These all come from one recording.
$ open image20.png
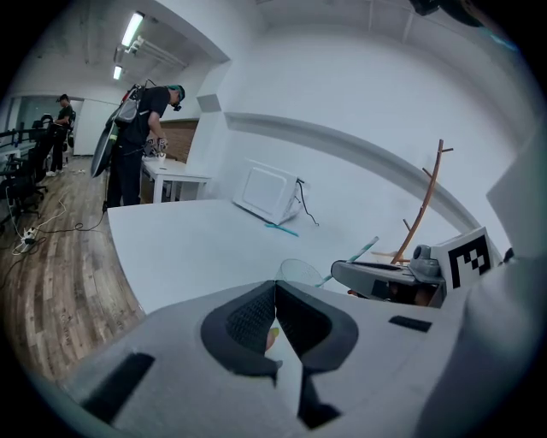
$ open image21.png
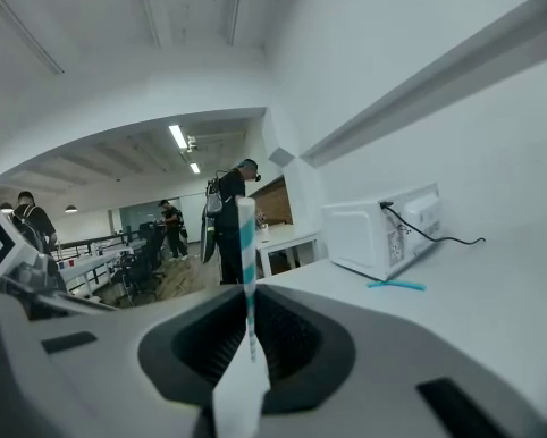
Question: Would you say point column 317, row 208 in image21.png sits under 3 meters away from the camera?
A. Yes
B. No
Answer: A. Yes

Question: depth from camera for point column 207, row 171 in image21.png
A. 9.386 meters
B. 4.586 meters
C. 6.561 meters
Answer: B. 4.586 meters

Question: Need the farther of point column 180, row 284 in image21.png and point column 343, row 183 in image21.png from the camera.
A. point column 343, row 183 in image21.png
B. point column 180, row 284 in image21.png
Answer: B. point column 180, row 284 in image21.png

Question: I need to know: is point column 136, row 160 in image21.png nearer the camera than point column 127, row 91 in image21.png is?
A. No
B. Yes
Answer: A. No

